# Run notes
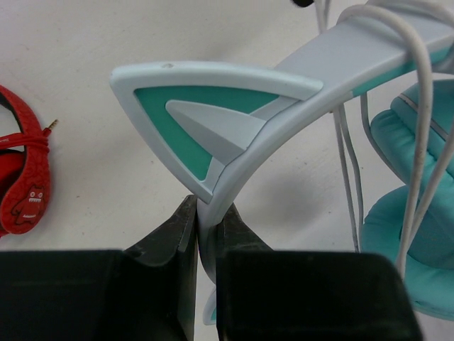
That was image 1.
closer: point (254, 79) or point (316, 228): point (254, 79)
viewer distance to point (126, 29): 12.9in
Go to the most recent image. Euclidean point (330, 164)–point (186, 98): 11.9in
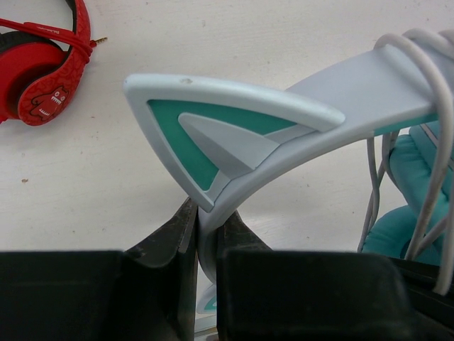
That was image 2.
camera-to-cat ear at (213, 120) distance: 2.8in
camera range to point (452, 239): 3.6in
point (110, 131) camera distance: 12.8in
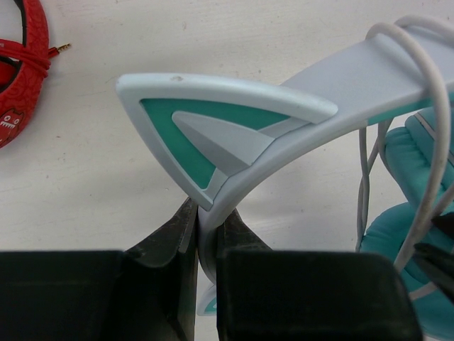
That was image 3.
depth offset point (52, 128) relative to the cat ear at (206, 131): 8.1in
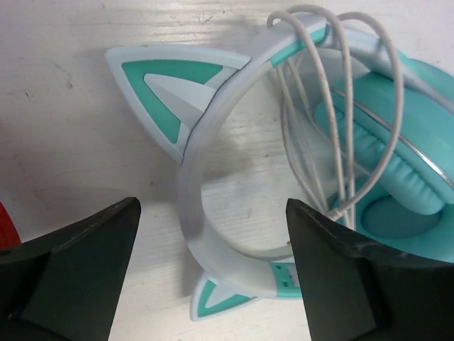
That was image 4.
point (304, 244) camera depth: 4.7in
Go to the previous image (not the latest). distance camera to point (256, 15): 11.3in
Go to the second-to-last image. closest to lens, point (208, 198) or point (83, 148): point (208, 198)
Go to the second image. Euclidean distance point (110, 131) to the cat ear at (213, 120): 11.2in
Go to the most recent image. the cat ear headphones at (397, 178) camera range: 4.8in
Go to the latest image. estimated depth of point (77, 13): 4.6in
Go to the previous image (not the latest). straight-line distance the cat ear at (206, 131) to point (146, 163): 9.1in
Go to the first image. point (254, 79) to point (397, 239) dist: 6.0in
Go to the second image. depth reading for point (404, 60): 2.7in
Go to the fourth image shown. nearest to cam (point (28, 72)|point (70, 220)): point (28, 72)
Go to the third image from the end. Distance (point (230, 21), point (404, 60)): 12.1in
